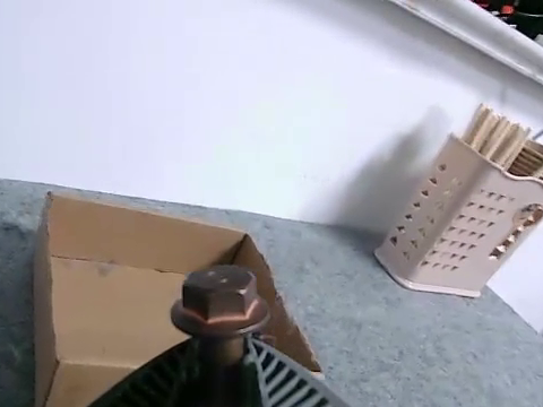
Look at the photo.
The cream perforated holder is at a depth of 51.8 cm.
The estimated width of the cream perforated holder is 18.6 cm.
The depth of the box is 39.1 cm.
